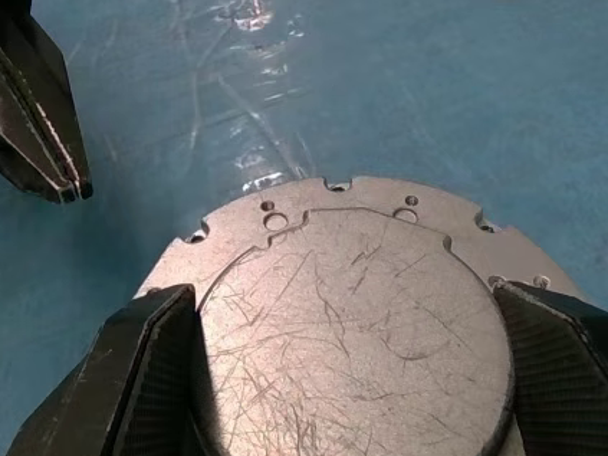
- lens-to-point column 127, row 325 distance: 8.2 cm.
- point column 390, row 92 distance from viewpoint: 23.2 cm.
- point column 189, row 330 z-depth: 9.4 cm.
- point column 163, row 374 depth (from camera): 8.0 cm.
- nearer item, point column 562, row 272 vs point column 578, row 127: Point column 562, row 272.
- depth at point column 276, row 376: 9.0 cm.
- point column 163, row 374 distance from point column 189, row 330: 1.4 cm.
- point column 127, row 325 ↔ point column 276, row 376 distance: 2.5 cm.
